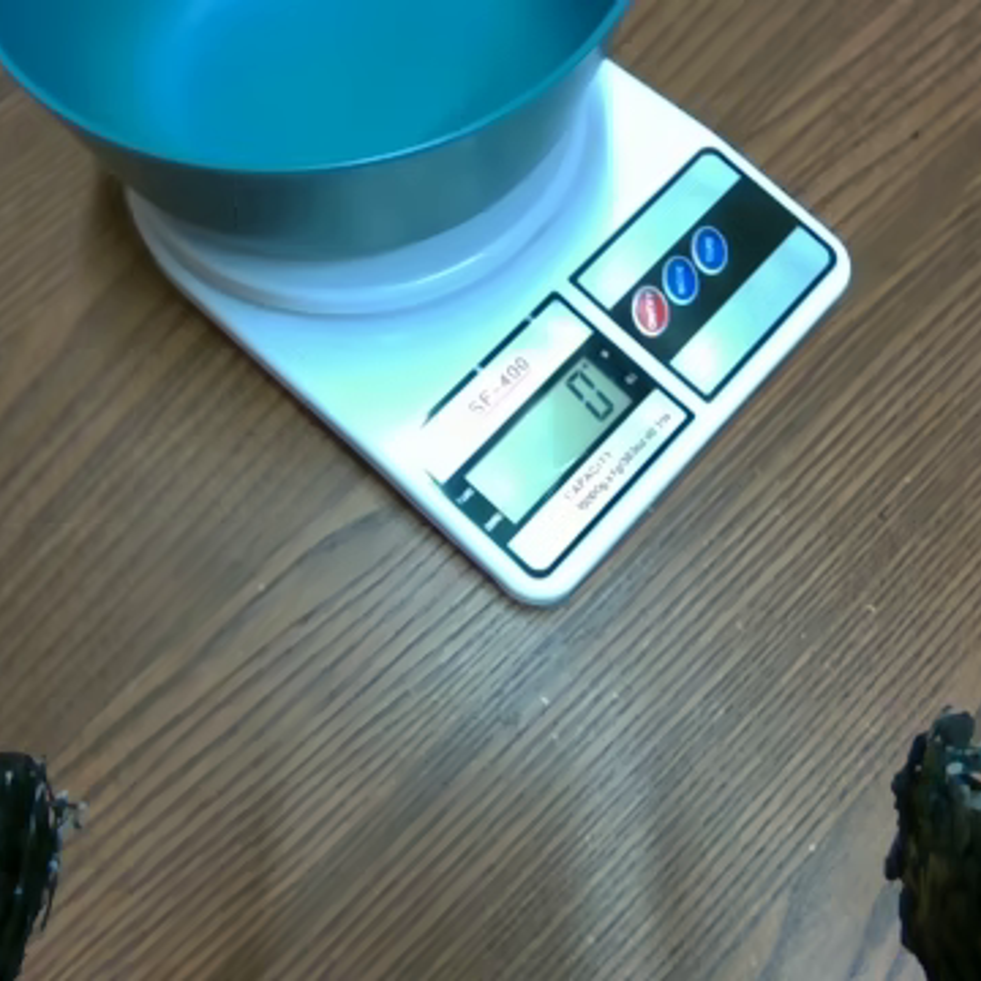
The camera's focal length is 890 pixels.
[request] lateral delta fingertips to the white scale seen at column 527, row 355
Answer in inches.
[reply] It comes to 0.5 in right.
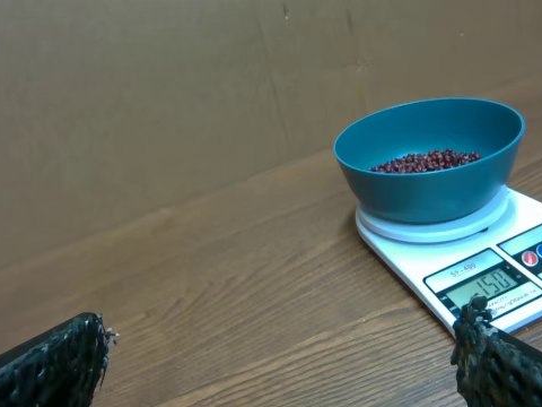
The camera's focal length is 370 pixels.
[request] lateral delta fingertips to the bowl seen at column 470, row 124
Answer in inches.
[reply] It comes to 7.6 in right.
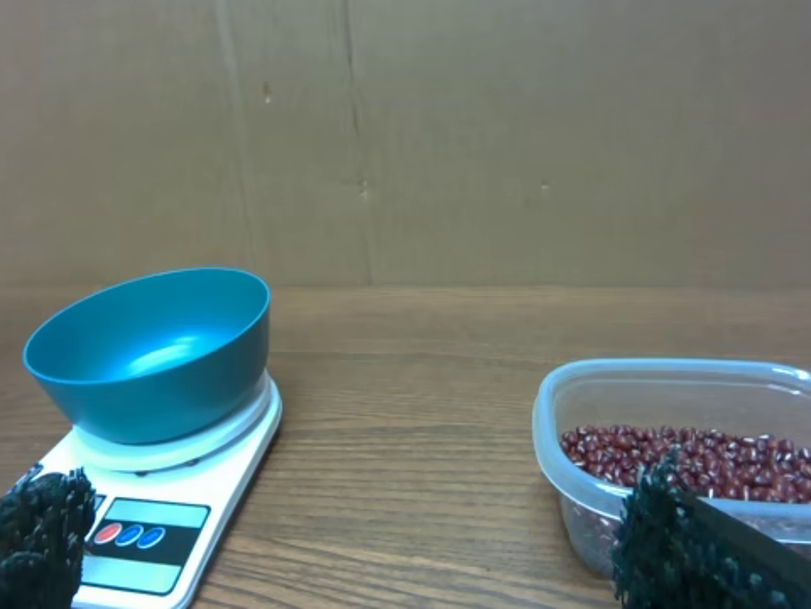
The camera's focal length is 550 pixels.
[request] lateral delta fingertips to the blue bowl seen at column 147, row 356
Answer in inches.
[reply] It comes to 7.0 in left.
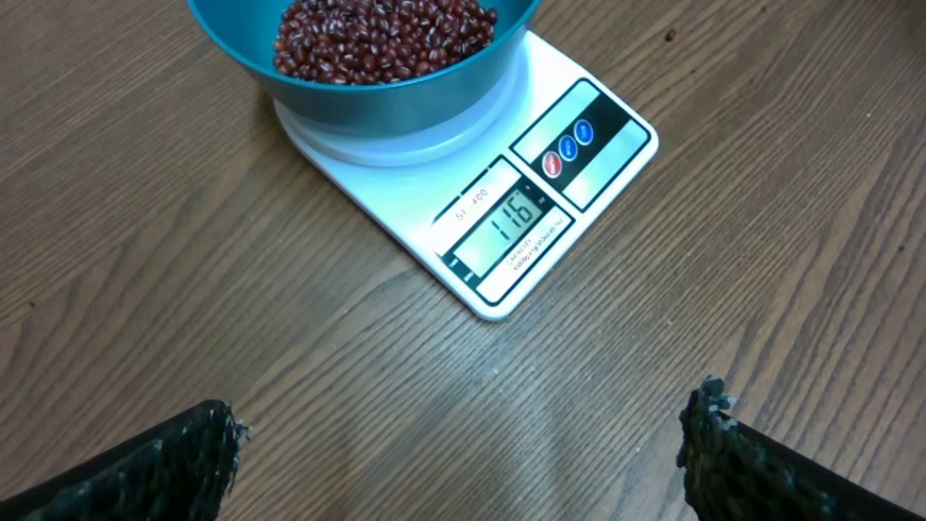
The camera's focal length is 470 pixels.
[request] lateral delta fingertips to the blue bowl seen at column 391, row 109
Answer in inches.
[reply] It comes to 1.2 in left.
